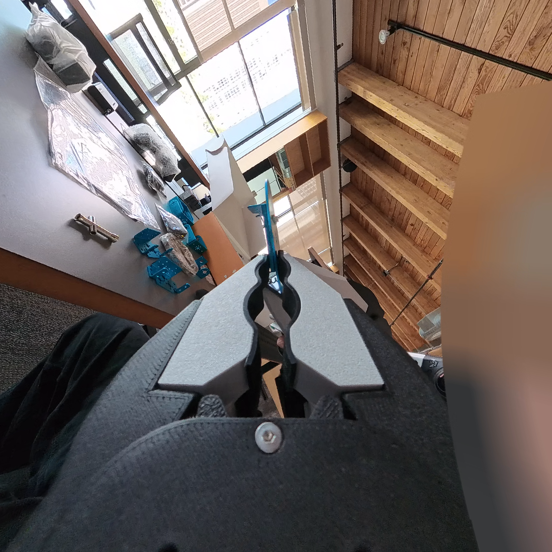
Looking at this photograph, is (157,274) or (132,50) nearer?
(157,274)

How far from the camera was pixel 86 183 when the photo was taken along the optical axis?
30.5cm

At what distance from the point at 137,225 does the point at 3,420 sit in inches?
17.56

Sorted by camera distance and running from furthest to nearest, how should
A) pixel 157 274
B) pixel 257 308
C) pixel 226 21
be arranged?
pixel 226 21 > pixel 157 274 > pixel 257 308

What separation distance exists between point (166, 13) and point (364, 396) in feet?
13.07

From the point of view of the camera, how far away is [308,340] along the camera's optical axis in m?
0.08

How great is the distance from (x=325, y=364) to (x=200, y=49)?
4085mm

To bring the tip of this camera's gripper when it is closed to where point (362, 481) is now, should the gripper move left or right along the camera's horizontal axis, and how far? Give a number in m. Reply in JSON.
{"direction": "right", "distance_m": 0.017}

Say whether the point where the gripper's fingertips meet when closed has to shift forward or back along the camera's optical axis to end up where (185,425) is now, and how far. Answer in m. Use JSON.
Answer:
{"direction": "back", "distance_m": 0.100}

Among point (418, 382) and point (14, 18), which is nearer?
point (418, 382)

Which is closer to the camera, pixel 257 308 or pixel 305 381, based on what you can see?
pixel 305 381

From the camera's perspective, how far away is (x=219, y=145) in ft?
2.60

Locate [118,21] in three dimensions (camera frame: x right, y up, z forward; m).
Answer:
(-1.642, 2.654, 2.411)

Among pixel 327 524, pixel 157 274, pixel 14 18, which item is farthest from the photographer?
pixel 14 18

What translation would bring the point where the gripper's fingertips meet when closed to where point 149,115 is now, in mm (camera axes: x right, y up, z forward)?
(-911, 1142, 1518)

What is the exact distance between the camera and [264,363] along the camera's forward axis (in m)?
2.44

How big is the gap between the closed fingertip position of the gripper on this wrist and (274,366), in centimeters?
256.7

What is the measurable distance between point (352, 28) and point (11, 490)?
15.767 feet

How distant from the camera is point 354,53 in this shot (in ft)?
11.03

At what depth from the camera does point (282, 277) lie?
12.7cm

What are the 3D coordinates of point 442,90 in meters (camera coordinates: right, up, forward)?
(1.838, 2.054, 2.563)

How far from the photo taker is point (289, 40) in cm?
317.2

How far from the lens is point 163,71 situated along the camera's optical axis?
1811 millimetres

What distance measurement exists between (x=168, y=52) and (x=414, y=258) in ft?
16.09

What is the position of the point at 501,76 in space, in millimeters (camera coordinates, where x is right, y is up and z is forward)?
(1999, 1765, 2050)

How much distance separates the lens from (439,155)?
3.00 meters

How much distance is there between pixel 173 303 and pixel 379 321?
10.72 inches
